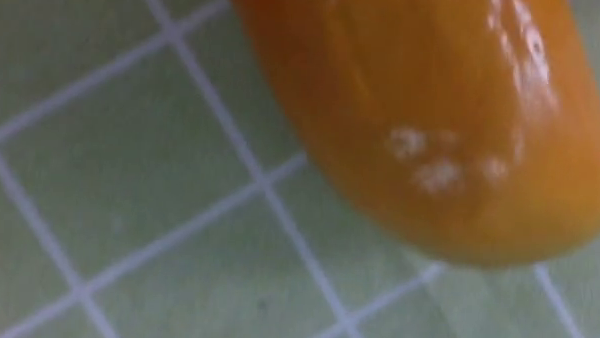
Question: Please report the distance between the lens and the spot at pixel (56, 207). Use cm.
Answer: Depth: 21.6 cm.

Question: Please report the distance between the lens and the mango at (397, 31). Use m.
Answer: I'd estimate 0.164 m.

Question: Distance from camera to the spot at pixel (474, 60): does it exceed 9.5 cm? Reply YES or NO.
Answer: YES

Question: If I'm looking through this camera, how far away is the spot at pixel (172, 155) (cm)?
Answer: Its depth is about 21.7 cm.

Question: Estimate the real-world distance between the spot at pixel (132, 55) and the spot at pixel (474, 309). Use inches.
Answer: My estimate is 4.1 in.

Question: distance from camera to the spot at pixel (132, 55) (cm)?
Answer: Looks like 21.4 cm.

